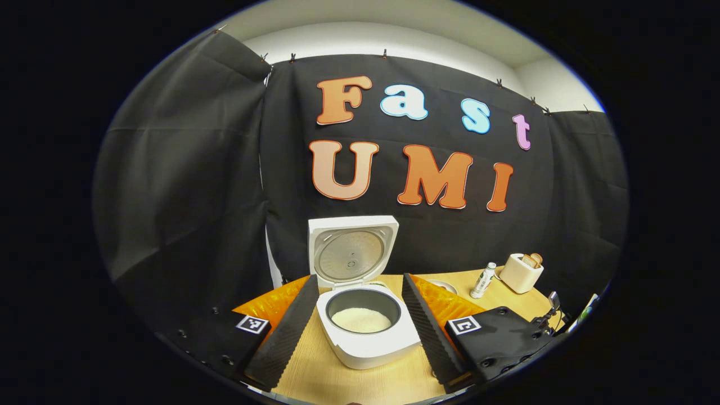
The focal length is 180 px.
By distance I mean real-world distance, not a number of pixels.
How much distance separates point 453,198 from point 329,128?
68.9 cm

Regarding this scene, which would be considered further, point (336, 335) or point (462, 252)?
point (462, 252)

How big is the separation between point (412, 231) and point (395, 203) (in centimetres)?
17.3

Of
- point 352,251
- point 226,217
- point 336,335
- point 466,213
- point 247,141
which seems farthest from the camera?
point 466,213

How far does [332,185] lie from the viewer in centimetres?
81.3

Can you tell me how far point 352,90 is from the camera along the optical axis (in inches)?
27.66

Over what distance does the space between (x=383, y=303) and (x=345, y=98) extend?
966 mm

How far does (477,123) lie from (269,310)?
1016 millimetres

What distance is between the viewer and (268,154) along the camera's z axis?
79.8cm

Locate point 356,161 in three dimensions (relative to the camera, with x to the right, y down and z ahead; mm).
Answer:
(-21, -217, 773)

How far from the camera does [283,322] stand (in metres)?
0.074

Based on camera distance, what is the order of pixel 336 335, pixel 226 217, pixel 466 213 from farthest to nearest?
pixel 466 213, pixel 226 217, pixel 336 335

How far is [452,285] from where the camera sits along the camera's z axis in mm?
690

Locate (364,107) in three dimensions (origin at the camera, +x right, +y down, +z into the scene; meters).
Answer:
(0.012, -0.515, 0.719)

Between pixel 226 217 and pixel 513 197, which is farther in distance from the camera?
pixel 513 197

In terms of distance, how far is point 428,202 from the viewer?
0.784 meters

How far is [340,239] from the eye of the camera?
41.9 centimetres

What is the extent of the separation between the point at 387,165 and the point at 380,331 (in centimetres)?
70.0

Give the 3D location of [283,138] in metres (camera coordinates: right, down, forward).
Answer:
(-0.393, -0.381, 0.791)

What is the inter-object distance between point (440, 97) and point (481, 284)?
97.7 centimetres

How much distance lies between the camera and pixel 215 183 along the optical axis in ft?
1.631

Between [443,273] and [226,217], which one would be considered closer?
[226,217]

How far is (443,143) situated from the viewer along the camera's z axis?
718 mm
